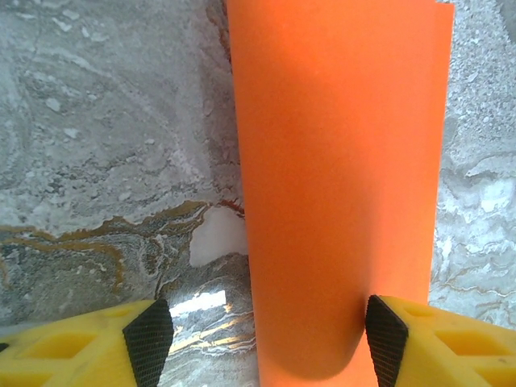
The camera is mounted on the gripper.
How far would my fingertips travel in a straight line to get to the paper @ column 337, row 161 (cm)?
4.8
